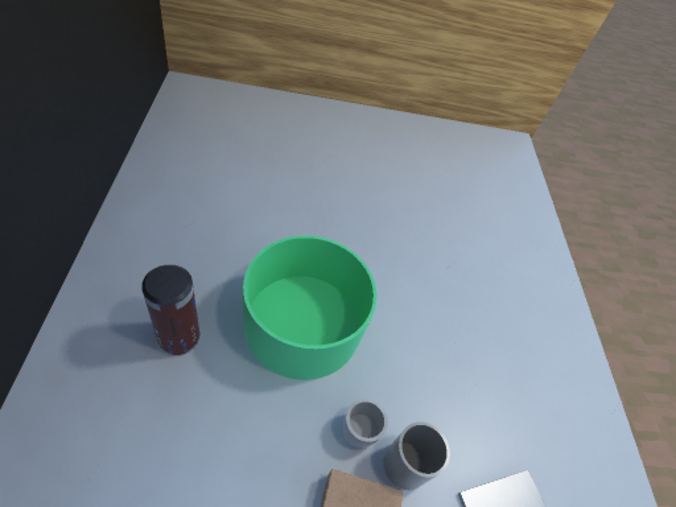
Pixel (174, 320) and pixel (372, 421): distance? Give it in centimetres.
27.2
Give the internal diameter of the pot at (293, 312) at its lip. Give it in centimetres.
16.0
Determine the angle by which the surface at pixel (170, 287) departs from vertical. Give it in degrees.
90
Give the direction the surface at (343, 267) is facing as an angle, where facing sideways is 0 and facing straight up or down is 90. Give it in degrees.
1
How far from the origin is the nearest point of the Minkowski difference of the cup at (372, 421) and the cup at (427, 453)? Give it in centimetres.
1.4
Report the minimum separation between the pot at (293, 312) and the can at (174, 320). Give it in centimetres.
5.6
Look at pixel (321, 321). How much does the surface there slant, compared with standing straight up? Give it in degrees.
90
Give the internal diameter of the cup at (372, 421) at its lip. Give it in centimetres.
4.2
